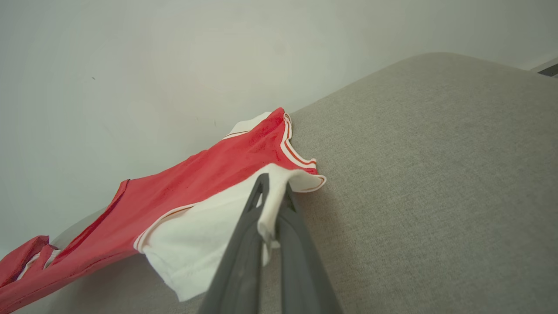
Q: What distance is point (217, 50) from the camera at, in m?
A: About 0.497 m
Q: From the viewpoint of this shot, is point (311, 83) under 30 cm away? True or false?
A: False
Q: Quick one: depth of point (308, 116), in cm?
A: About 37.6 cm
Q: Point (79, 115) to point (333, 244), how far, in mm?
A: About 731 mm
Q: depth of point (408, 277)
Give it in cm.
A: About 14.6 cm
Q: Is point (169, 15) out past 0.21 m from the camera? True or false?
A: True
